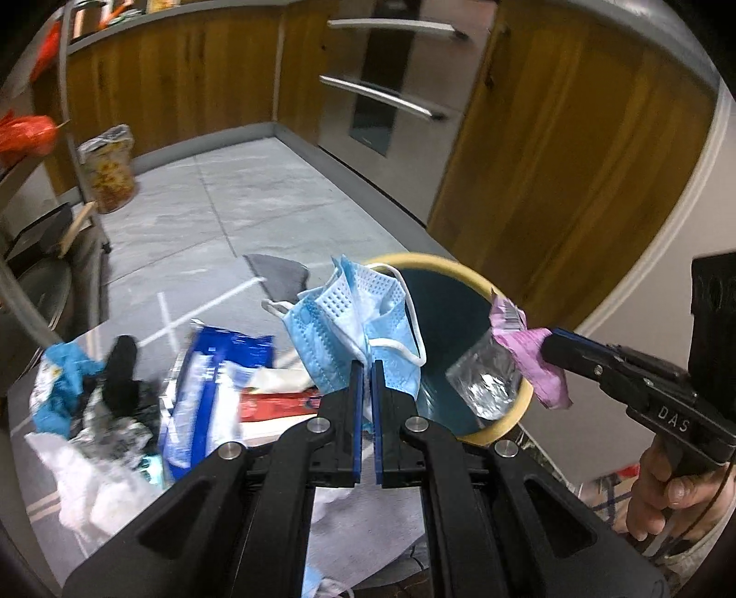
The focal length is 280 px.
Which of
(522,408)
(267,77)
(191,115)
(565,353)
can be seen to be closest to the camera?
(565,353)

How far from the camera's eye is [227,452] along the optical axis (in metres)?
0.063

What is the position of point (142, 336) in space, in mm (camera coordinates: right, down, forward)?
(-273, 42, 268)

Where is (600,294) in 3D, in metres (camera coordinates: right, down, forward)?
(0.430, -0.015, 0.382)

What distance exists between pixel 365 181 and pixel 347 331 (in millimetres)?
827

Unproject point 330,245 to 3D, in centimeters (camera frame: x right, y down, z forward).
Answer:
(-9.5, -15.7, 77.2)

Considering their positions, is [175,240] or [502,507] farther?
[175,240]

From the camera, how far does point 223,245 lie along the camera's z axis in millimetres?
710

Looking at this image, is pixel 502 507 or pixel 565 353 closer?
pixel 502 507

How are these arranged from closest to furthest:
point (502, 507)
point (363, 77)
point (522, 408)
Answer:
1. point (502, 507)
2. point (522, 408)
3. point (363, 77)

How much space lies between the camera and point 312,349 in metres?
0.116

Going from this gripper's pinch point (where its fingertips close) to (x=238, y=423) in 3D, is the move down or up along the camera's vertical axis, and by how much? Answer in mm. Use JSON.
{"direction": "down", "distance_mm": 75}

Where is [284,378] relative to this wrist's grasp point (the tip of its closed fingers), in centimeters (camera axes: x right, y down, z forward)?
(-7.1, 3.3, 10.8)

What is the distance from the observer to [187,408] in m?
0.199

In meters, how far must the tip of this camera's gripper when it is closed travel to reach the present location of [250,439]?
0.139

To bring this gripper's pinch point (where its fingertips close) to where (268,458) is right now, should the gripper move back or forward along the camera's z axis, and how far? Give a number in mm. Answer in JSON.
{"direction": "back", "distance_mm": 62}

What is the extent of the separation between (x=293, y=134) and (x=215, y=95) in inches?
17.54

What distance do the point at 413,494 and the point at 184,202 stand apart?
3.470 feet

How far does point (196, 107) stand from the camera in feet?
2.885

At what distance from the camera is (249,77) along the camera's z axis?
0.919 metres

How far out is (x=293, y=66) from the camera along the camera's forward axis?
2.821ft

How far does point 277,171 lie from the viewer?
101.4cm

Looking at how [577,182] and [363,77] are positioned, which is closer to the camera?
[577,182]

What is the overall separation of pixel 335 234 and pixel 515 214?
50.4 centimetres

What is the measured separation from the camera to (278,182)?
3.143ft

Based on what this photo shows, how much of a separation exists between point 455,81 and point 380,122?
0.903 ft

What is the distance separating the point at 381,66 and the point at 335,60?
239 millimetres
